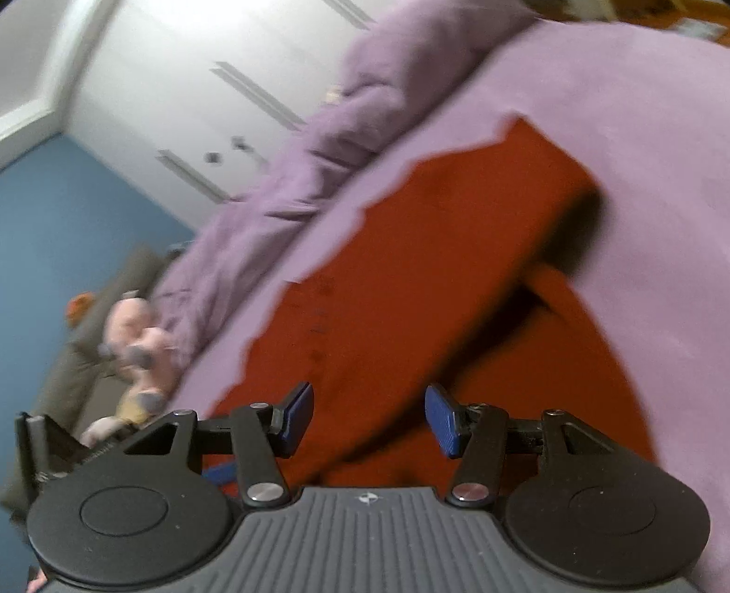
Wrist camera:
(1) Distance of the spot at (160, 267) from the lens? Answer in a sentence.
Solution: The spot at (160, 267) is at a depth of 188.4 centimetres.
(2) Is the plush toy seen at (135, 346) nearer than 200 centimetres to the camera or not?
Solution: Yep
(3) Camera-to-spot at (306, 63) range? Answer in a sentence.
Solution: From the lens, the spot at (306, 63) is about 176.0 centimetres away.
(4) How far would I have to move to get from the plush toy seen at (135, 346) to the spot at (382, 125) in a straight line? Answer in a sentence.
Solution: The segment joining the plush toy seen at (135, 346) and the spot at (382, 125) has a length of 94.0 centimetres.
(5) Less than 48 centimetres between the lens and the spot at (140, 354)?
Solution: Nope
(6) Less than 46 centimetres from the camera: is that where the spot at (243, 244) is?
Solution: Nope
